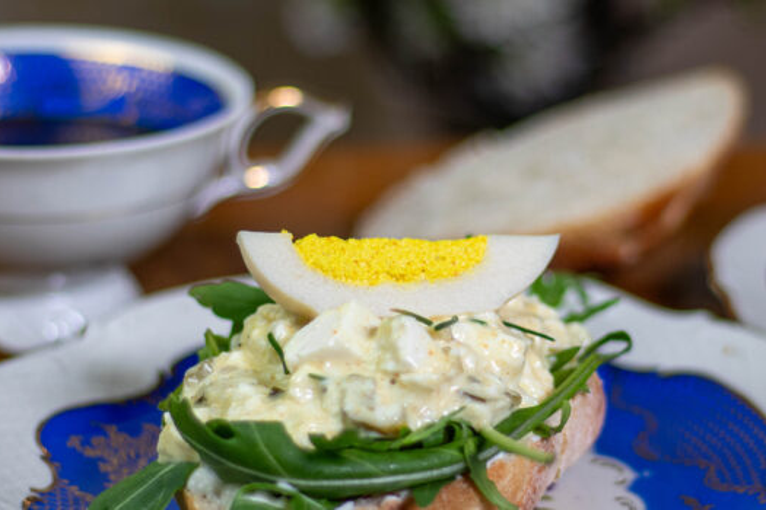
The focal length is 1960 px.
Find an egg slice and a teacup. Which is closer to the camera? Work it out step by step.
Egg slice: pixel (394, 271), depth ≈ 36.9 cm
Teacup: pixel (48, 161), depth ≈ 42.3 cm
Comparison: 36.9 < 42.3
Closer to the camera: egg slice
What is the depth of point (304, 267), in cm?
37.0
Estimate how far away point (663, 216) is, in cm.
52.3
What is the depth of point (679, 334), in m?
0.426
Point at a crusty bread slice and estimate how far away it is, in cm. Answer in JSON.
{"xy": [578, 171], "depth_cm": 55.0}
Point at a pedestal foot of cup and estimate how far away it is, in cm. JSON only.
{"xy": [24, 303], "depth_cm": 45.2}
